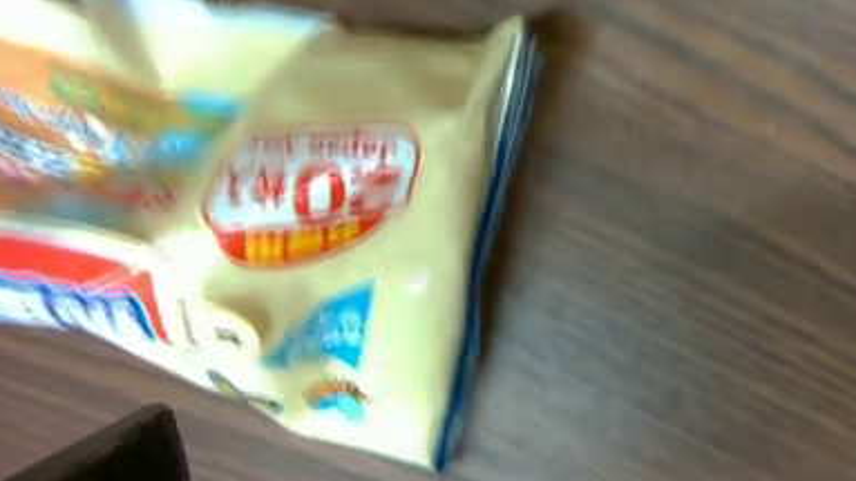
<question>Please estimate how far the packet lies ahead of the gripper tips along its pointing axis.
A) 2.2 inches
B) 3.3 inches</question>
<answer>B)</answer>
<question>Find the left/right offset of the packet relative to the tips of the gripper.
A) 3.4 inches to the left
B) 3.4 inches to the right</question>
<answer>A)</answer>
